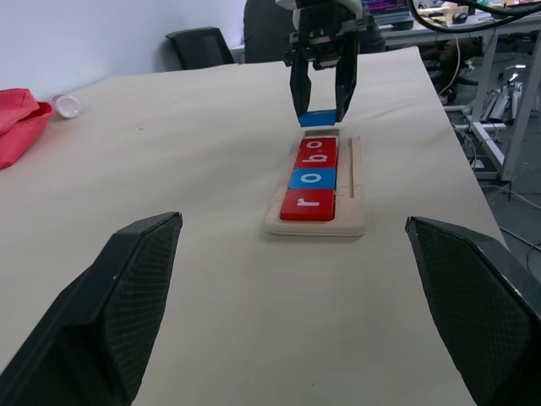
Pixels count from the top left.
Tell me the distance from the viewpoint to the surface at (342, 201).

It's about 210 mm away.

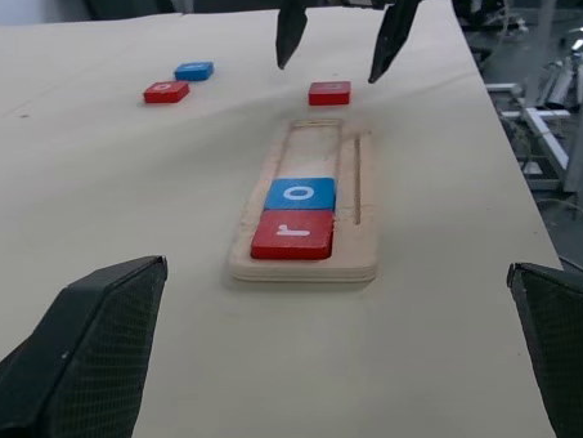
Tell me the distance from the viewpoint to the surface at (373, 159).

It's about 288 mm away.

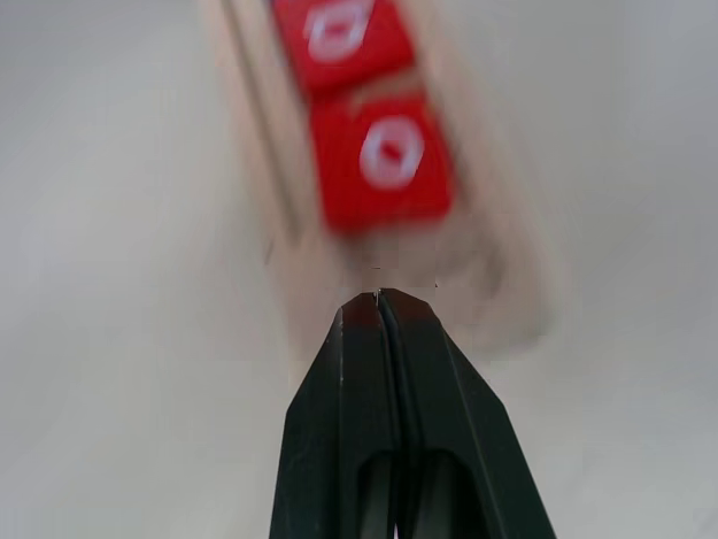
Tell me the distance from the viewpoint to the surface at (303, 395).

It's about 67 mm away.

